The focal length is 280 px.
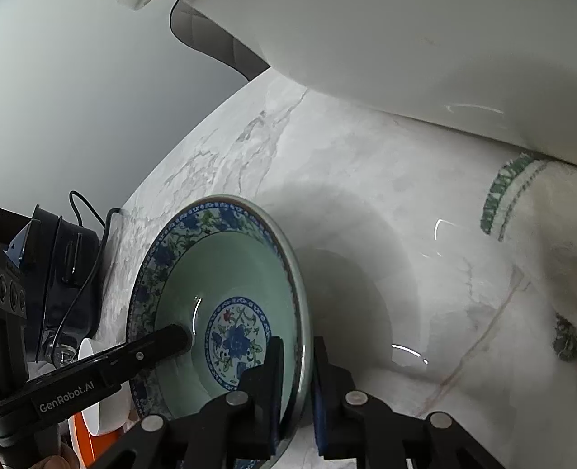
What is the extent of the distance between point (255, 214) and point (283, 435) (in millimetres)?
86

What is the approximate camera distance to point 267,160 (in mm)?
207

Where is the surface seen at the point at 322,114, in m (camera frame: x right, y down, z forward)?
(0.024, -0.089, 0.189)

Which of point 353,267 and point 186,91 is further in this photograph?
point 186,91

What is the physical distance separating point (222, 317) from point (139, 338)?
0.07 metres

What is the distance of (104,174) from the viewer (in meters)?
0.80

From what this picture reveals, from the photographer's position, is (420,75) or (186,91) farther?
(186,91)

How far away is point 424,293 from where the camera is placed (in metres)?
0.11

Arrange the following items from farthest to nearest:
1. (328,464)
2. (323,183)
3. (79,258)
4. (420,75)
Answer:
(79,258) > (323,183) > (328,464) > (420,75)

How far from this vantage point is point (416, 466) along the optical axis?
52 mm

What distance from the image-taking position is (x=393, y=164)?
0.468 ft

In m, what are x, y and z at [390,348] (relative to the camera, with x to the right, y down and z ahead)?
(0.047, 0.051, 0.112)

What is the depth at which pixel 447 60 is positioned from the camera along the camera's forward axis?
0.185 ft

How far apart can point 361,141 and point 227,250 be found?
10.4 centimetres

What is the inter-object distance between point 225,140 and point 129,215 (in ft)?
0.72

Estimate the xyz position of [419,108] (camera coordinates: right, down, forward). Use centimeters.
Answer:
(5.2, -5.3, 9.6)

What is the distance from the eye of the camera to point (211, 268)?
0.17m

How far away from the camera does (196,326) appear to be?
175 millimetres

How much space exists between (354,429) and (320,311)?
0.08 m

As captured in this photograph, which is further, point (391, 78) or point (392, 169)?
point (392, 169)

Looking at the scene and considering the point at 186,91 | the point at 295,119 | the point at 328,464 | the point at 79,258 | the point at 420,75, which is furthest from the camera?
the point at 186,91

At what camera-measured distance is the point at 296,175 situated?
0.18 m

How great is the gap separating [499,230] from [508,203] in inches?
0.47
